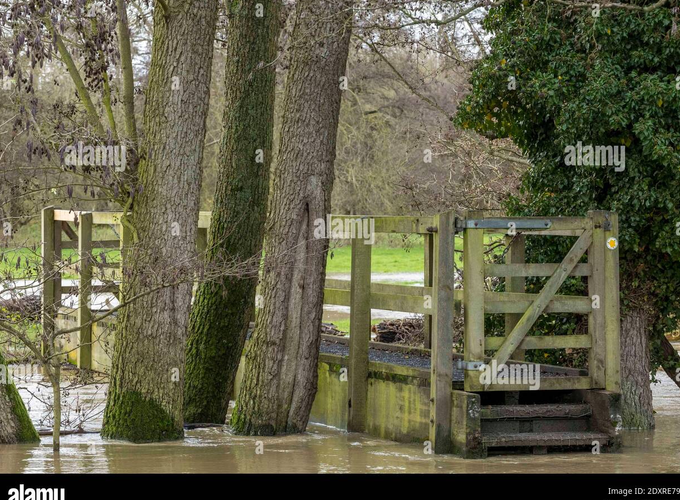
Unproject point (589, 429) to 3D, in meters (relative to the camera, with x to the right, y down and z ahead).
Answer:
(2.39, 1.72, 18.68)

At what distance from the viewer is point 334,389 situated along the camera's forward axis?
22.0 meters

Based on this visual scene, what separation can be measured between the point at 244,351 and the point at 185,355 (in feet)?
15.4

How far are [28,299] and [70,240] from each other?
1535 cm

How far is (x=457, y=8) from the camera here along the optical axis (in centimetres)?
2544

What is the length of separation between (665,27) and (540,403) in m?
4.26

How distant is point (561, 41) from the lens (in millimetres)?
21283

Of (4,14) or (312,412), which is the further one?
(312,412)

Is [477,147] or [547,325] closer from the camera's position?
[547,325]

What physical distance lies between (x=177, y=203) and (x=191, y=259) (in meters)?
1.31

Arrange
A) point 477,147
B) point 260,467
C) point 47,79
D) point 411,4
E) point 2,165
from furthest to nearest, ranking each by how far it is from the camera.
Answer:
1. point 47,79
2. point 477,147
3. point 411,4
4. point 2,165
5. point 260,467

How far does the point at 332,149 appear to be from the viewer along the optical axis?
21707 mm

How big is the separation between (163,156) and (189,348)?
14.7ft

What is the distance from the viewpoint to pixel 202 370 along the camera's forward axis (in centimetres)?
2344

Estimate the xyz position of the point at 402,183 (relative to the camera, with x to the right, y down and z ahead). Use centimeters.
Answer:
(102, -109, 3166)

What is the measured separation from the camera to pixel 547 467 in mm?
16772

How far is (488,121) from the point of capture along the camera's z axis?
2338 centimetres

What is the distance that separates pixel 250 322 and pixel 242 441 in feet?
15.9

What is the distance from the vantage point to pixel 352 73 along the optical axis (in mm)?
64829

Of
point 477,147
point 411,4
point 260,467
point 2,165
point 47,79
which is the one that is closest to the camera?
point 260,467

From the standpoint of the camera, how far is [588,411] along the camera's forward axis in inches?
734

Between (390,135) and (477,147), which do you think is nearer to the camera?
(477,147)
